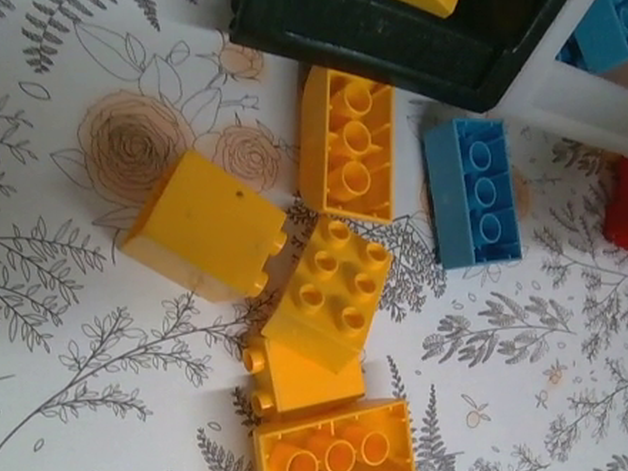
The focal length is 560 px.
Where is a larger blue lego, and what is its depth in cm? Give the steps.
Location: (468, 169)
Opposite edges: (461, 118), (481, 263)
Span in pixels = √((481 - 461)² + (263 - 118)²) = 146 px
Actual span ≈ 6.3 cm
Distance from the camera = focal length × actual span / span in pixels = 560 × 6.3 / 146 = 24.2 cm
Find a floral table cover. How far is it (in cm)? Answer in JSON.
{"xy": [17, 104], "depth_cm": 17.5}
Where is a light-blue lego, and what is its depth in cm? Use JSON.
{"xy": [614, 33], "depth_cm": 25.6}
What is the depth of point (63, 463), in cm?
17.6
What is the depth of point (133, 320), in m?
0.189
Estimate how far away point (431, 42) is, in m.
0.206
